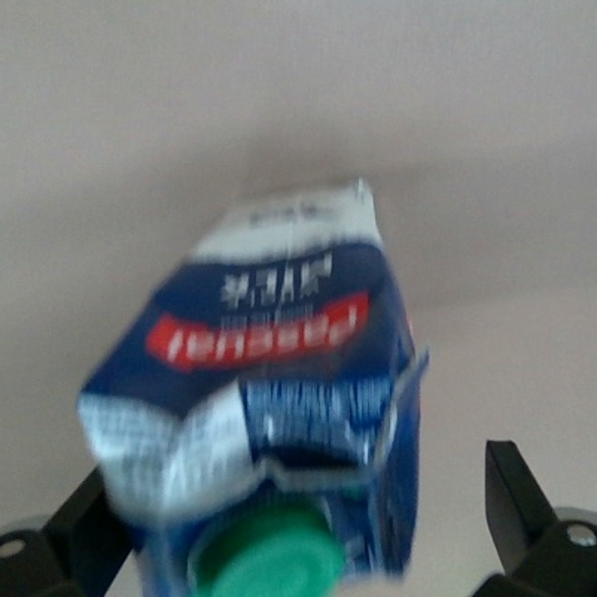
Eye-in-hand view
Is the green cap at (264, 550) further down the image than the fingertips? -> yes
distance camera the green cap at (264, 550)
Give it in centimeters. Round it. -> 11 cm
